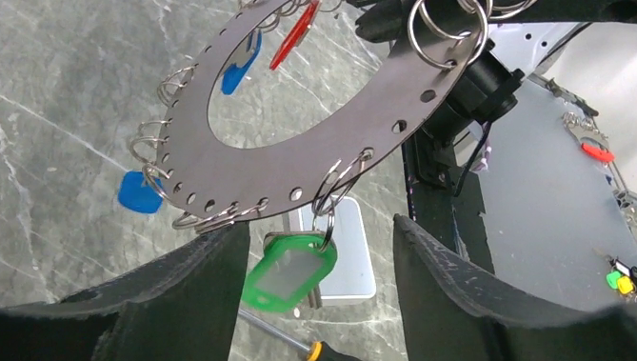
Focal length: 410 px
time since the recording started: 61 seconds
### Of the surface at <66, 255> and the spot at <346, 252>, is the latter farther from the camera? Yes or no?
yes

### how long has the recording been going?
it's been going for 61 seconds.

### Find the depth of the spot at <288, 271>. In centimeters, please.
13.9

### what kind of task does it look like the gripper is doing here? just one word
grasping

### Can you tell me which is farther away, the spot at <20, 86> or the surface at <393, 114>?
spot at <20, 86>

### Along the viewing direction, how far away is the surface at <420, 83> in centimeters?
11.3

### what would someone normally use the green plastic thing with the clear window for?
it's normally used to label a key so you know which one it is.

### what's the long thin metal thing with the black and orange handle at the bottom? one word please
screwdriver

